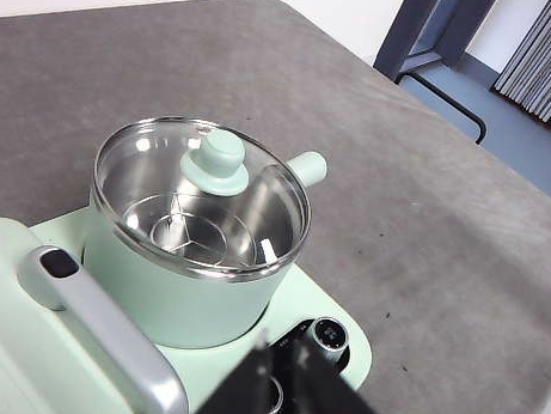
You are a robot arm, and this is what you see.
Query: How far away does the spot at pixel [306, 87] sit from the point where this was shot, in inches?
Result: Approx. 34.8 inches.
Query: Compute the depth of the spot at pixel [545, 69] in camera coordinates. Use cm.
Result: Approx. 330.5 centimetres.
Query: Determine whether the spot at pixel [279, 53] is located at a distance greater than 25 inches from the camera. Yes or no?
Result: Yes.
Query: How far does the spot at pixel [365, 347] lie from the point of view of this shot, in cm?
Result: Approx. 45.3 centimetres.
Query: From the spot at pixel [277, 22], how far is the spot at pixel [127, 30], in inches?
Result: Approx. 12.9 inches.
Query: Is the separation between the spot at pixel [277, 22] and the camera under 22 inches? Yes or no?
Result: No.
